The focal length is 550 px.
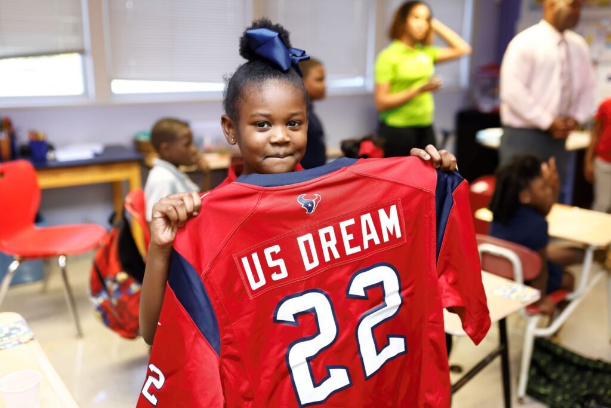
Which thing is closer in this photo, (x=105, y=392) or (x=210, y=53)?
(x=105, y=392)

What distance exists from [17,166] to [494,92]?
4.77 m

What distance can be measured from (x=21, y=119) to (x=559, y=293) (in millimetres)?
3695

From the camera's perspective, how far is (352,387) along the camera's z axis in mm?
1176

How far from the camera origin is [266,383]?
43.3 inches

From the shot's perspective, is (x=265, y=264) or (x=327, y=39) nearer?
(x=265, y=264)

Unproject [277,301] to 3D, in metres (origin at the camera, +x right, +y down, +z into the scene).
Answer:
(-0.06, 0.20, 1.10)

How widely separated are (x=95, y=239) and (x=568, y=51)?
2850 mm

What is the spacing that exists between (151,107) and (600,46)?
13.0ft

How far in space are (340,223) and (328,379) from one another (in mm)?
328

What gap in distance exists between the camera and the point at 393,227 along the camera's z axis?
3.93 feet

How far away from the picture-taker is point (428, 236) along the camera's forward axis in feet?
4.10

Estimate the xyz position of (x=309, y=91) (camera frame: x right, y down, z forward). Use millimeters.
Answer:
(21, -608, 2949)

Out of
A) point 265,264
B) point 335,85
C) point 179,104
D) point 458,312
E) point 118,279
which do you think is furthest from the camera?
point 335,85

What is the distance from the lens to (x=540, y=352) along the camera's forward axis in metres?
2.72

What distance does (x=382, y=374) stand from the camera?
48.0 inches

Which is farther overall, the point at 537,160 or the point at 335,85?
the point at 335,85

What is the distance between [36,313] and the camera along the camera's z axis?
3.28m

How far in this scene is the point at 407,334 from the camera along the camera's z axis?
1250mm

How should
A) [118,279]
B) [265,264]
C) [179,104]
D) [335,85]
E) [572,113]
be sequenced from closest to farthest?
[265,264] < [118,279] < [572,113] < [179,104] < [335,85]

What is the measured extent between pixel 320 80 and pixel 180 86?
1.98 metres

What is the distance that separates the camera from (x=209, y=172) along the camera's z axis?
366 cm

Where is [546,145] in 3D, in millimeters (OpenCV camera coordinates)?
(1393, -337, 3158)
